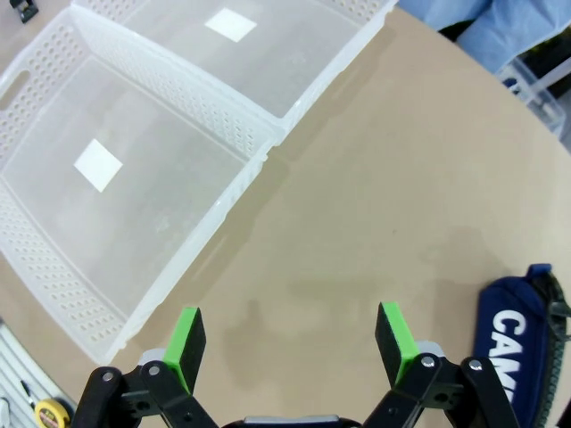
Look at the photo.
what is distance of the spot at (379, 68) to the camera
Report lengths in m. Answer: 0.319m.
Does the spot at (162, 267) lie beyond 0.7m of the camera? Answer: No.
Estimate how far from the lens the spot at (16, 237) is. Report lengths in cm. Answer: 22.5cm.
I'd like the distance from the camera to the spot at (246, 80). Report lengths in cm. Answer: 30.6cm.
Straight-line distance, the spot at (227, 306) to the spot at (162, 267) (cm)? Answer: 6.7cm.
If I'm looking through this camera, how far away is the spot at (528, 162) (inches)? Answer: 12.4in.
